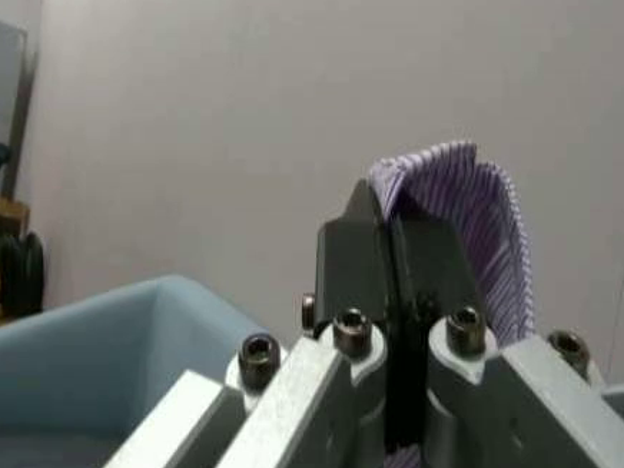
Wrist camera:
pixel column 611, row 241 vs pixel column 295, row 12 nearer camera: Pixel column 611, row 241
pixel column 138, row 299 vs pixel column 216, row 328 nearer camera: Pixel column 216, row 328
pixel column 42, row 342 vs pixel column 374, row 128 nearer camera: Pixel column 374, row 128
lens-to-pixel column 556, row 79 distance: 67.8 cm
